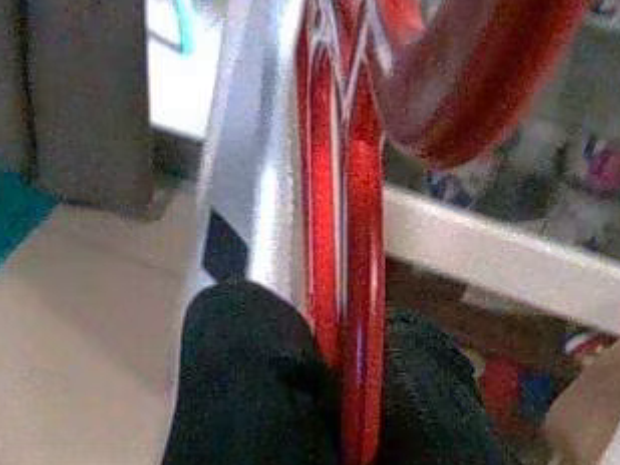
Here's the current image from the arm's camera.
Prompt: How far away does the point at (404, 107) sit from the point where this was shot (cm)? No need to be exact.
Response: 6

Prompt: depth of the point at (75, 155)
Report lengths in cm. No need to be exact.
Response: 101

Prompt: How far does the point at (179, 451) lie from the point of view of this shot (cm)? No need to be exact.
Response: 6

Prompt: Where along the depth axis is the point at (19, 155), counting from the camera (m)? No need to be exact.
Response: 1.04

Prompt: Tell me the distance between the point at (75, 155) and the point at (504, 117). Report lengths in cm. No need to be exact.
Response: 101

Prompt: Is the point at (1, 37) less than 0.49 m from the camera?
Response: no

